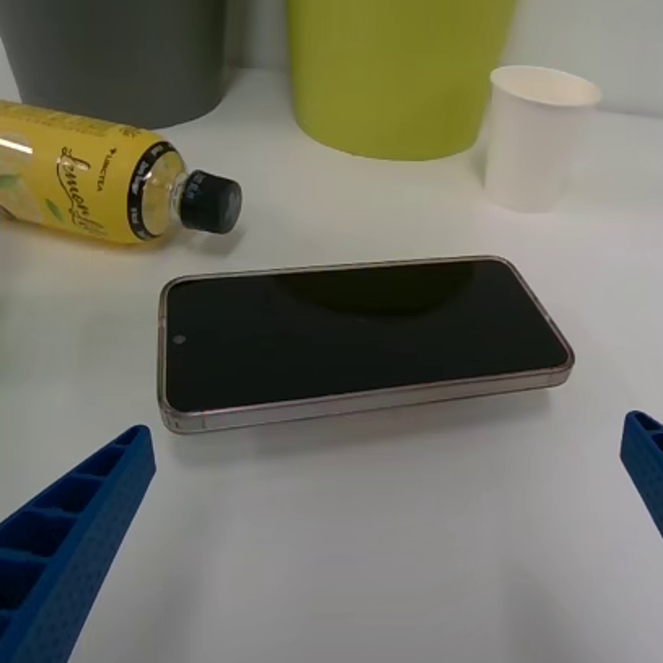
To shift the view from the yellow-labelled bottle located at (65, 173) toward the dark cap located at (204, 202), should the camera pan right or left?
right
Measured horizontally, which is nearer the right border of the photo: the black smartphone located at (227, 351) or the yellow-labelled bottle located at (65, 173)?
the black smartphone
Which half of the photo could you skip when looking for the black smartphone located at (227, 351), right or left?
right
Which of the yellow-labelled bottle located at (65, 173) or the black smartphone located at (227, 351) would a wiper moving upward from the image's bottom border reach sooner?
the black smartphone
If the picture stays fixed, which way must the frame move to put the dark cap located at (204, 202) in the centre, right or left?
left
